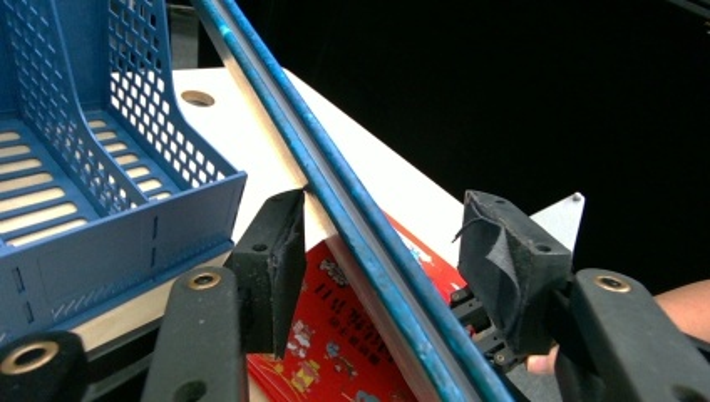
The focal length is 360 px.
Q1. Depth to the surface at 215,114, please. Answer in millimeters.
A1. 543 millimeters

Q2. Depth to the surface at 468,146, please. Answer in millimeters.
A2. 1347 millimeters

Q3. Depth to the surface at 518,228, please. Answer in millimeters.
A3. 83 millimeters

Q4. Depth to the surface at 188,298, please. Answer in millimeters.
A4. 64 millimeters

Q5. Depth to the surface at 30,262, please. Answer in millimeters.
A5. 213 millimeters

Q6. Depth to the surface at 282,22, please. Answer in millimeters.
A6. 1661 millimeters

